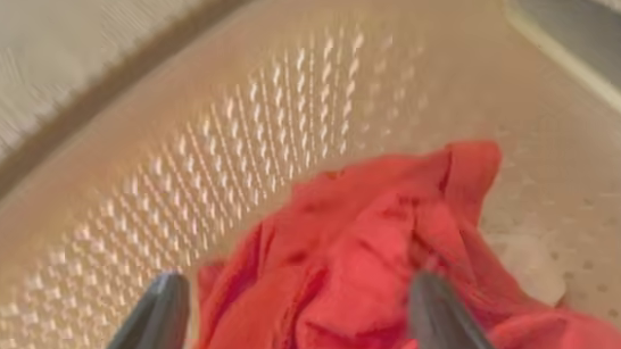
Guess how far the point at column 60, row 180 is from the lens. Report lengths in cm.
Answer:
roughly 18.0 centimeters
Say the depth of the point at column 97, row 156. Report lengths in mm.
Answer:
roughly 185 millimeters
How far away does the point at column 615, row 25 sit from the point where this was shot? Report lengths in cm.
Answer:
roughly 36.9 centimeters
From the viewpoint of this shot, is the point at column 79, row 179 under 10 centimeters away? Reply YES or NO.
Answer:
NO
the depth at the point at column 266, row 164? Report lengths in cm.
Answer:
roughly 25.6 centimeters
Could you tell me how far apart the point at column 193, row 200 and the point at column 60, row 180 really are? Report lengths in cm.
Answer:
roughly 6.5 centimeters
